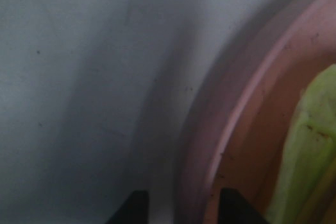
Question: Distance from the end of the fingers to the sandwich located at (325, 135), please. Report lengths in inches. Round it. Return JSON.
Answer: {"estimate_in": 3}

